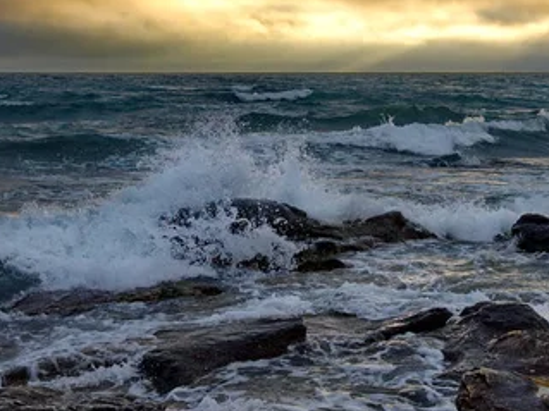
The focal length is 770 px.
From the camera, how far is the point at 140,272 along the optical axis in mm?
10248

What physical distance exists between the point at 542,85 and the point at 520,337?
7412cm

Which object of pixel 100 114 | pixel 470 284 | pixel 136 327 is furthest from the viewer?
pixel 100 114

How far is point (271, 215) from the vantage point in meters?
12.0

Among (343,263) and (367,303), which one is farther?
(343,263)

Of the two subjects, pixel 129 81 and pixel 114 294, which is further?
pixel 129 81

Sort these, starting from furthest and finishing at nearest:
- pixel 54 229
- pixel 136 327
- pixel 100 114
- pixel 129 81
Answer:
pixel 129 81, pixel 100 114, pixel 54 229, pixel 136 327

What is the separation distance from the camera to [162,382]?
20.3ft

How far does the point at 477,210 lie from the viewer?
13903 millimetres

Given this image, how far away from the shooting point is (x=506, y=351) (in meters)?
5.78

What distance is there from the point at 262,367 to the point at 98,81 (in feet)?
224

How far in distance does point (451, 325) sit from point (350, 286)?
2.27 meters

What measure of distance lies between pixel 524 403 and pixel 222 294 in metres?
5.38

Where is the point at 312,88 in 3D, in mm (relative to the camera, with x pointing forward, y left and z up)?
(61041, -3028, 9322)

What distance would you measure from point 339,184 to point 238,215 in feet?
22.1

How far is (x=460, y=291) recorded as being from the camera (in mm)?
9239

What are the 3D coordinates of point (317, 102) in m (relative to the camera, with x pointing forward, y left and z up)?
(45.14, -2.54, 6.08)

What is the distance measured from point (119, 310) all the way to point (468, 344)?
4.03 metres

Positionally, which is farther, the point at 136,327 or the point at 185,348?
the point at 136,327

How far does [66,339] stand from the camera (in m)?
7.76

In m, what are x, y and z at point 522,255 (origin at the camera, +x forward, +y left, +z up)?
(11.24, -3.72, -0.76)

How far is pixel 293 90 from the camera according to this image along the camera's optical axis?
58312 mm

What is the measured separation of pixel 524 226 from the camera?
40.1 ft
